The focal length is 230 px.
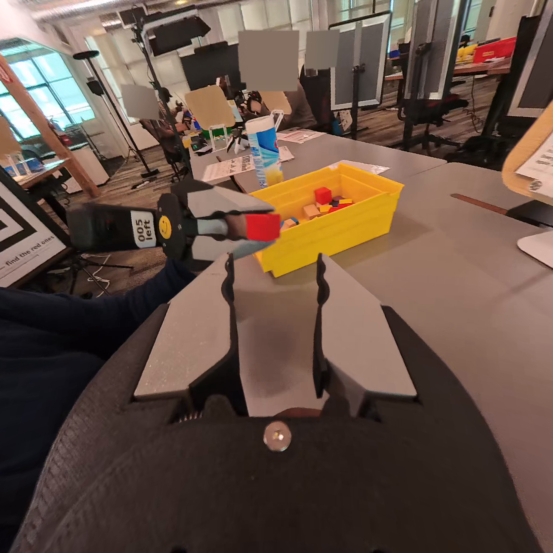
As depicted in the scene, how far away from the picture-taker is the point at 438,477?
0.144 feet

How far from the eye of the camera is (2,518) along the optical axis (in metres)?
0.164

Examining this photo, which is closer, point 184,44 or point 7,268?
point 7,268

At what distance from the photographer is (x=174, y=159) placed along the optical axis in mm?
3598

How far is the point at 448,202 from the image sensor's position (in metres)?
0.538

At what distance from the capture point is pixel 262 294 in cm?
43.1

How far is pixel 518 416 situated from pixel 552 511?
70 millimetres

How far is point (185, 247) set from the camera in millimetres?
251

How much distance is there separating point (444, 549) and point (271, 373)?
293 mm

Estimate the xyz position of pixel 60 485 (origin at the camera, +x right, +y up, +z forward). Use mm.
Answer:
(-43, -41, 46)

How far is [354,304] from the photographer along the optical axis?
93 millimetres

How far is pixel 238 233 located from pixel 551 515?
0.353m

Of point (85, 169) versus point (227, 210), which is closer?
point (227, 210)

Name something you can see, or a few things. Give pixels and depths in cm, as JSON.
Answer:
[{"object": "red block", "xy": [263, 227], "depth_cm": 17.8}, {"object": "yellow box", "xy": [329, 233], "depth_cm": 43.1}, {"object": "blue-and-white wipes canister", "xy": [265, 152], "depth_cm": 69.1}]

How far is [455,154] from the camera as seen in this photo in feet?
7.916

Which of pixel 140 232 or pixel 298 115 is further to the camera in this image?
pixel 298 115

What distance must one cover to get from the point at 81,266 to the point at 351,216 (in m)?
1.937

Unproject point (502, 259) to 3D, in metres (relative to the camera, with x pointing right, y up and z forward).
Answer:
(0.370, 0.027, 0.379)
